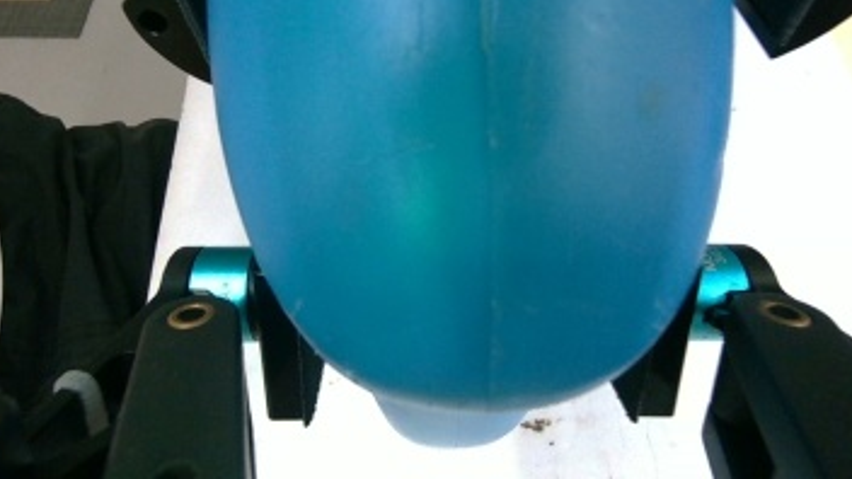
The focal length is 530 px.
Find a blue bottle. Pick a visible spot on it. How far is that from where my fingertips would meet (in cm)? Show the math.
Where the fingertips would meet: at (437, 218), depth ≈ 11.2 cm
Blue bottle: at (473, 47), depth ≈ 4.6 cm
Forward = object depth − fingertip depth = 4.6 − 11.2 = -6.6 cm
Right of the fingertips ≈ -0.2 cm
Down from the fingertips ≈ -1.9 cm
Straight-line distance = √(forward² + right² + down²) = √((-6.6)² + (-0.2)² + (-1.9)²) = 6.9 cm
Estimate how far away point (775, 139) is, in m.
0.37
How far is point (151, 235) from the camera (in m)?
0.37
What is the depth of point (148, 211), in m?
0.38
